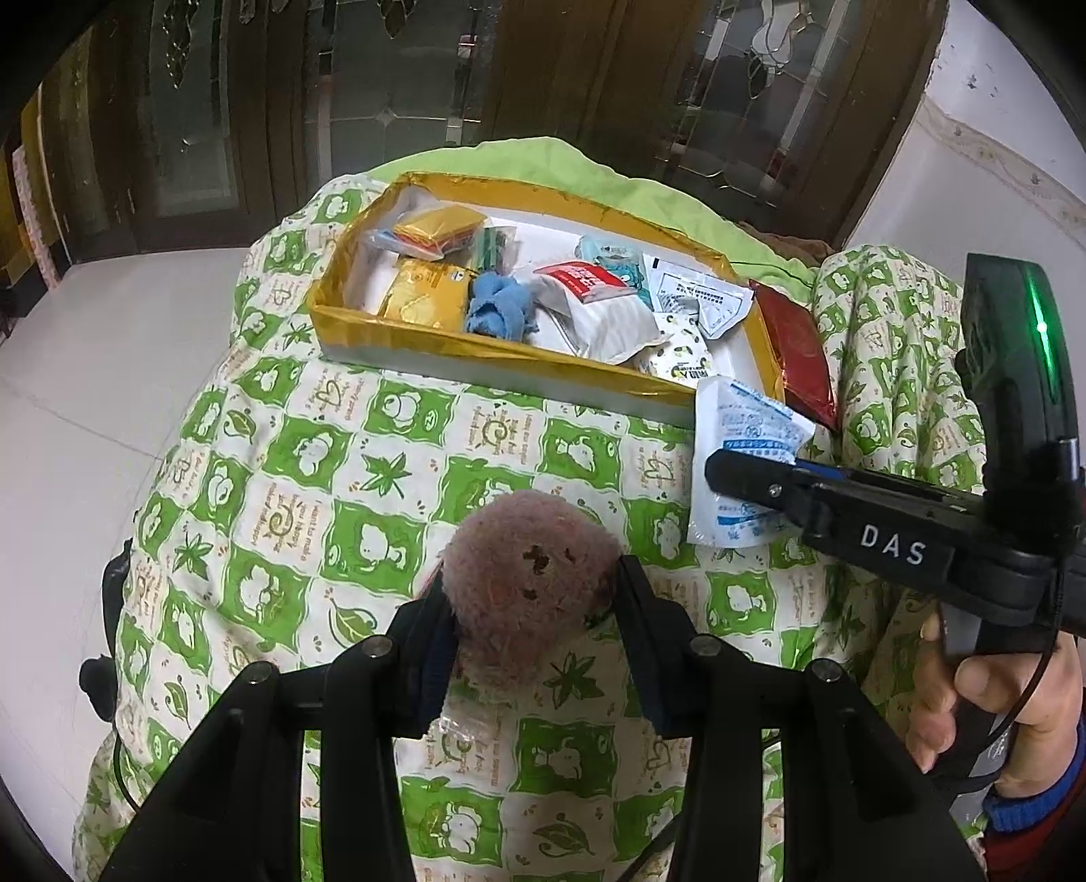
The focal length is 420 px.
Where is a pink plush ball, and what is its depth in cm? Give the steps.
Location: (529, 564)
Edge pixels: (464, 520), (567, 635)
Size in the image = sqrt((567 - 464)**2 + (635 - 520)**2) = 154 px
Actual size ~ 3.9 cm
Distance = focal length * actual size / size in the image = 420 * 3.9 / 154 = 10.6 cm
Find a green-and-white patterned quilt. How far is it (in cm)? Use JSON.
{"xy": [314, 485], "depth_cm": 18.2}
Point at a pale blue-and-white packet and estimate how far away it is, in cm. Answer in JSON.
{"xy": [737, 418], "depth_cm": 17.7}
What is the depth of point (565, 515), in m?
0.112
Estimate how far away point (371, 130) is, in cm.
77.3
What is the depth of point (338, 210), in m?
0.287
